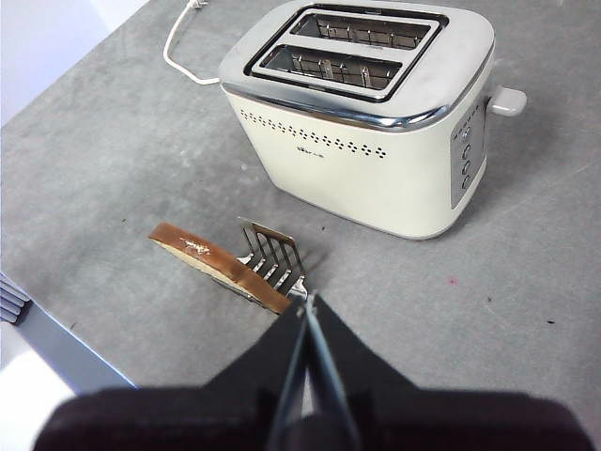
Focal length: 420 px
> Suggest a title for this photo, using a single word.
Breakfast
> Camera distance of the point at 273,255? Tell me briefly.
Approximately 49.5 cm.
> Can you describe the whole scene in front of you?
A cream-colored two-slot toaster with a silver rim stands on a gray surface, with a white cord behind it. In front of it, a slice of bread lies over a slotted metal utensil. The dark tips of your gripper are visible at the bottom of the view.
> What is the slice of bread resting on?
The slice of bread is resting on a slotted metal spatula.
